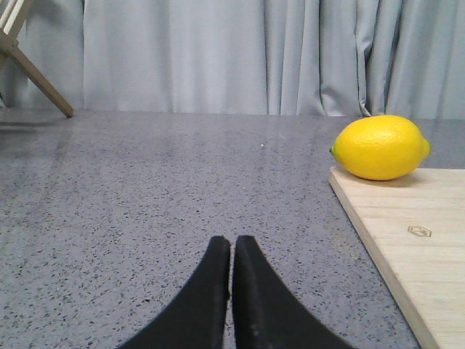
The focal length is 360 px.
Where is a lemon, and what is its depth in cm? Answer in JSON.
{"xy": [381, 147], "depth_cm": 34.3}
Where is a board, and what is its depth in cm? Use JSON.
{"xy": [407, 218], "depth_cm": 30.4}
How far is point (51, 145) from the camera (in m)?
0.52
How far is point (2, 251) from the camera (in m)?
0.28
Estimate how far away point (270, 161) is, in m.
0.48
